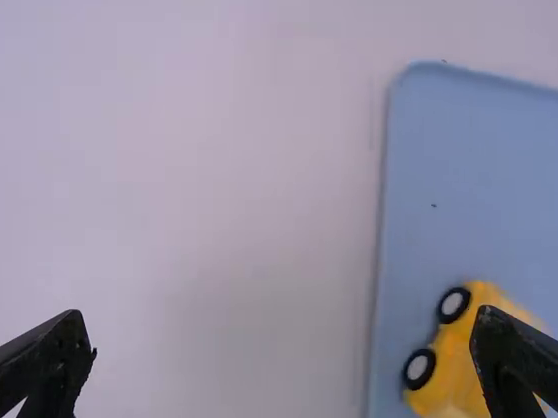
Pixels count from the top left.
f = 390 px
1. fingertips to the yellow car at 442,391 under 40 centimetres?
a: No
b: Yes
b
